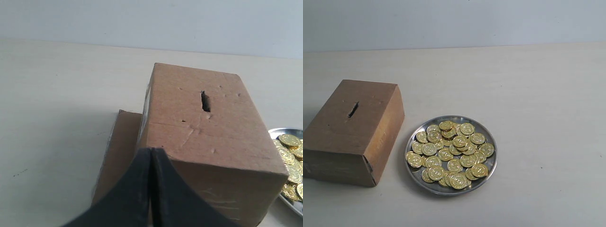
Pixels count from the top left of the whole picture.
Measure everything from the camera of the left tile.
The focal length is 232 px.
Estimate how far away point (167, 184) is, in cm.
8.1
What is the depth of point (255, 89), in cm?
56.3
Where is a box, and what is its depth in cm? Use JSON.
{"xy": [208, 137], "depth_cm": 23.8}
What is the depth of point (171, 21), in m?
0.65
